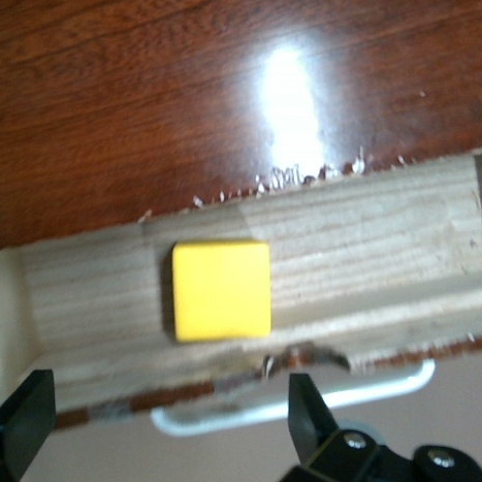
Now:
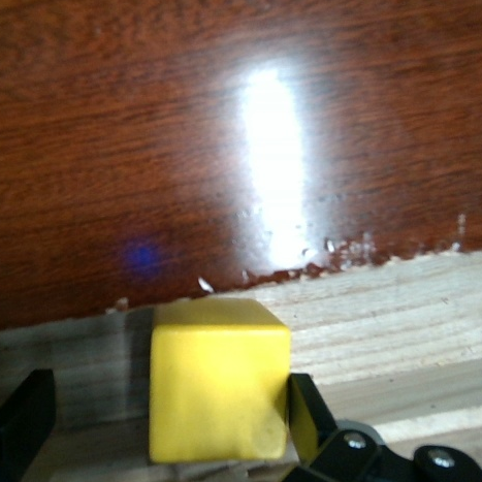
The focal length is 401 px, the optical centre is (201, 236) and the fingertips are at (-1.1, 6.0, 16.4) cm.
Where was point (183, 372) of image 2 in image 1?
[195, 276]
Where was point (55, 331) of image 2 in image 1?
[105, 268]
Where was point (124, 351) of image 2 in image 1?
[155, 280]
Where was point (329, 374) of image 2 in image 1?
[312, 294]
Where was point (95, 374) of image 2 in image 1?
[135, 297]
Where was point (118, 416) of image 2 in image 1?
[154, 328]
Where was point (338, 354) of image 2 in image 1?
[318, 278]
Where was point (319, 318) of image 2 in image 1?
[302, 250]
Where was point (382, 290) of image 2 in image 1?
[350, 227]
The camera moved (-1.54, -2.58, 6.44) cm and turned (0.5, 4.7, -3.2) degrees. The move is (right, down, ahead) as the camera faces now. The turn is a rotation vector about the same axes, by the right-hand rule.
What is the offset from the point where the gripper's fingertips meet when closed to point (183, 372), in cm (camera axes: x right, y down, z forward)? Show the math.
In image 1: (195, 276)
Lens distortion: small
Corrected for the turn = (195, 276) rotated by (-0.5, -4.7, 3.2) degrees = (160, 278)
Parallax in y = 278 - 372 = -94 px
Pixels from centre = 278 - 236 = 42 px
Depth = (focal length * move down - pixels from centre * move ahead) / parallax = (401 * (-2.58) - 42 * 6.44) / (-94) = (-1034.58 - 270.48) / (-94) = -1305.06 / (-94) = 13.9 cm
Right of the camera = (x - centre x) * depth / focal length = (183 - 201) * 13.9 / 401 = -0.6 cm
Down from the camera = (y - centre y) * depth / focal length = (372 - 236) * 13.9 / 401 = 4.7 cm
From the fingertips = (right, down, depth) - fingertips = (-0.6, 4.7, 13.9) - (-1.1, 6.0, 16.4) = (0.5, -1.3, -2.5) cm
If I closed now, would that point be between the fingertips? maybe
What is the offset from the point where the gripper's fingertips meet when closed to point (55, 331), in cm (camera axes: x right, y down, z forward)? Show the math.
In image 1: (105, 268)
Lens distortion: small
Corrected for the turn = (105, 268) rotated by (-0.5, -4.7, 3.2) degrees = (68, 266)
Parallax in y = 266 - 331 = -65 px
Pixels from centre = 266 - 236 = 30 px
Depth = (focal length * move down - pixels from centre * move ahead) / parallax = (401 * (-2.58) - 30 * 6.44) / (-65) = (-1034.58 - 193.2) / (-65) = -1227.78 / (-65) = 18.9 cm
Right of the camera = (x - centre x) * depth / focal length = (55 - 201) * 18.9 / 401 = -6.9 cm
Down from the camera = (y - centre y) * depth / focal length = (331 - 236) * 18.9 / 401 = 4.5 cm
From the fingertips = (right, down, depth) - fingertips = (-6.9, 4.5, 18.9) - (-1.1, 6.0, 16.4) = (-5.8, -1.5, 2.5) cm
If I closed now, would that point be between the fingertips? no
